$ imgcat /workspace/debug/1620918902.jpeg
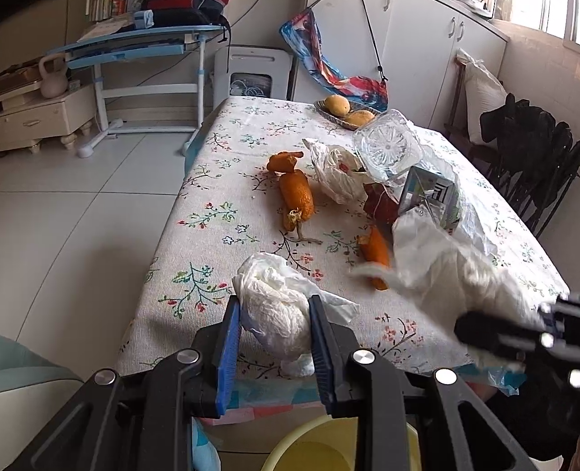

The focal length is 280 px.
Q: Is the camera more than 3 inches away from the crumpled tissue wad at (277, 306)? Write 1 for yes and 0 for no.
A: 1
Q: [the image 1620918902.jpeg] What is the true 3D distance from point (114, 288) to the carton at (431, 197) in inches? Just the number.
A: 29.0
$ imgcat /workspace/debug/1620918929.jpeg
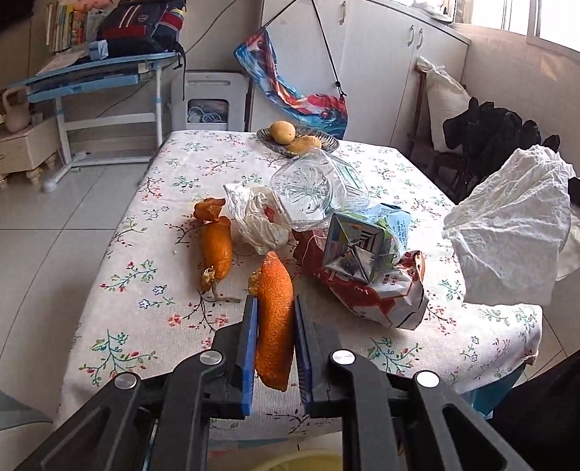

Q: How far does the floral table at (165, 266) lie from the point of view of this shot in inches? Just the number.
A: 9.0
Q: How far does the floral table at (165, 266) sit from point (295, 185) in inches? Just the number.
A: 5.2
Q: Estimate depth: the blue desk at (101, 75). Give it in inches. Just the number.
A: 30.2
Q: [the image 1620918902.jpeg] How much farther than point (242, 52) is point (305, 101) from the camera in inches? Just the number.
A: 7.3
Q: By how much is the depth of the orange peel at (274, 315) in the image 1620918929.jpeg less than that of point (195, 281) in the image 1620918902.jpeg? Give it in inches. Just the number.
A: 2.8
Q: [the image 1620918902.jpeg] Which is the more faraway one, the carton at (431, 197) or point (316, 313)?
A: carton at (431, 197)
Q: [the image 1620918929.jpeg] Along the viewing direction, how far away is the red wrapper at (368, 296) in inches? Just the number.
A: 7.8
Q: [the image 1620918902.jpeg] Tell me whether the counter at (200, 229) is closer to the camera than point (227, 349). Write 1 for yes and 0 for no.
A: 0
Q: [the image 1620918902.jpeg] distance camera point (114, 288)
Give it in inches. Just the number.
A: 24.6
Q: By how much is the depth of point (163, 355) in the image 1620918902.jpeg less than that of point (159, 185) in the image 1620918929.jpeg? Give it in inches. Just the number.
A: 6.9
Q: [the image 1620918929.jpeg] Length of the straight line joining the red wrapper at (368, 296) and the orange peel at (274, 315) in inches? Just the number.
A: 4.3
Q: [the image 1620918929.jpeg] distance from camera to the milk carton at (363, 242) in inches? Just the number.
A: 7.7
